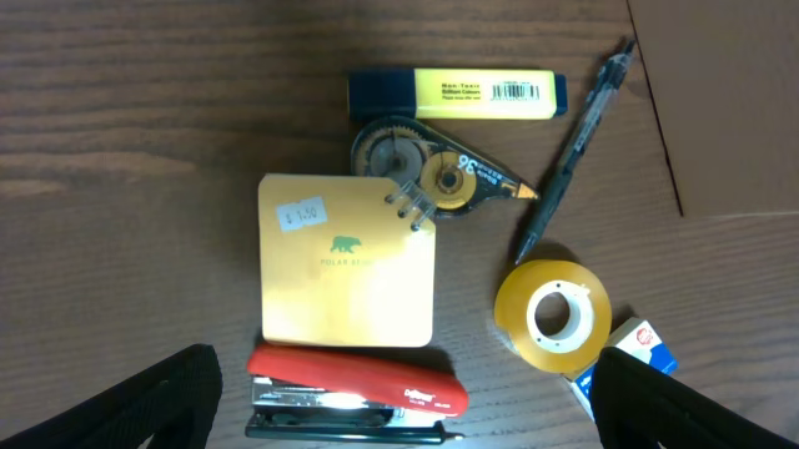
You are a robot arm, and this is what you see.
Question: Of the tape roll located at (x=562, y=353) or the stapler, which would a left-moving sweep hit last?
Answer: the stapler

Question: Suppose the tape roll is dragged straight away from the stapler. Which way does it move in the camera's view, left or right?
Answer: right

